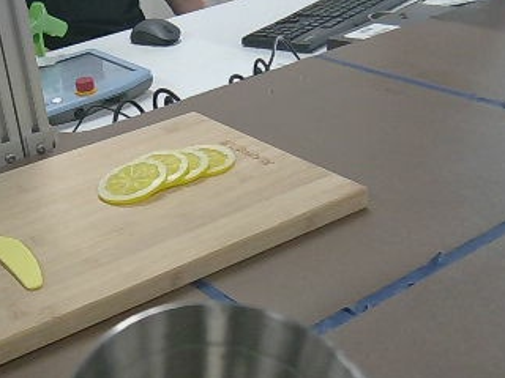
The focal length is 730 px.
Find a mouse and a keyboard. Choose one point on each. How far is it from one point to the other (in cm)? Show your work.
Mouse: at (157, 32), depth ~ 139.8 cm
Keyboard: at (332, 16), depth ~ 135.2 cm
Difference in the image plane ~ 32.2 cm
Depth difference = 139.8 - 135.2 = 4.6 cm
Straight-line distance = sqrt(difference in the image plane**2 + depth difference**2) = sqrt(32.2**2 + 4.6**2) = 32.5 cm
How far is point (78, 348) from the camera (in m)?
0.452
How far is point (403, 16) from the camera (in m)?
1.138
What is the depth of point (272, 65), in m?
1.217
